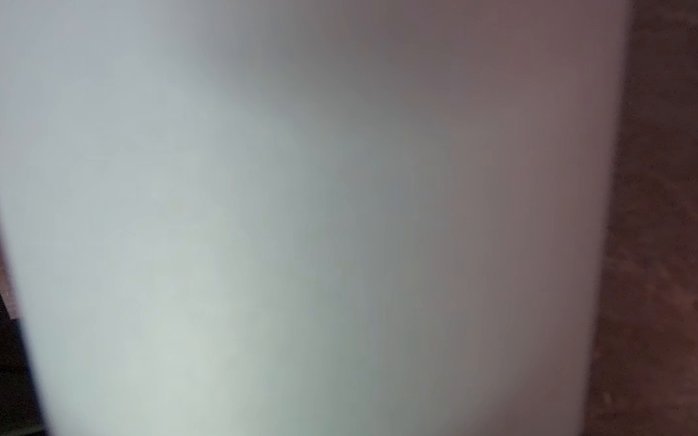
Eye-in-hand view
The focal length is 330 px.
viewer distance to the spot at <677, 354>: 0.082 m.
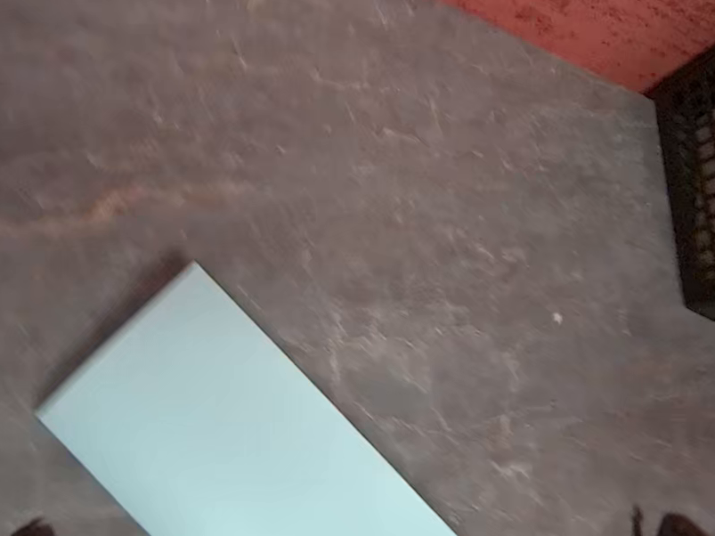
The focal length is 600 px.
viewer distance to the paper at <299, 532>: 0.324 m.
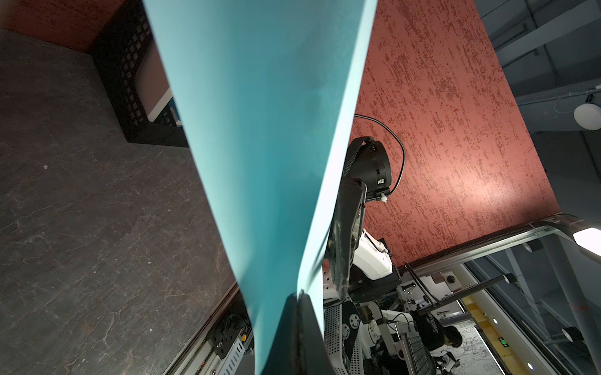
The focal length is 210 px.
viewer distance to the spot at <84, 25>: 0.506 m.
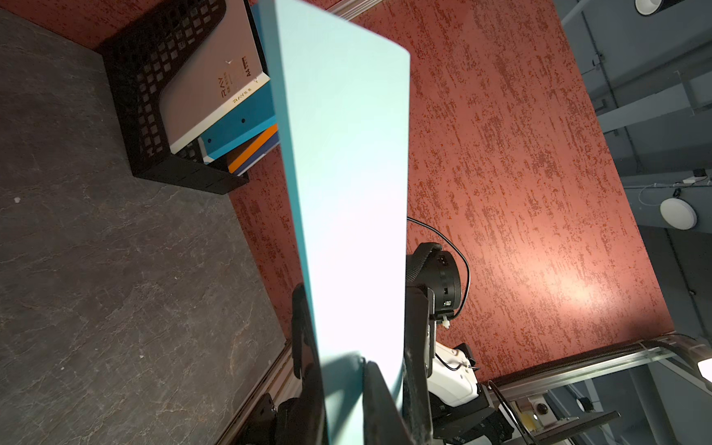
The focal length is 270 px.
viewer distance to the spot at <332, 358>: 0.079 m.
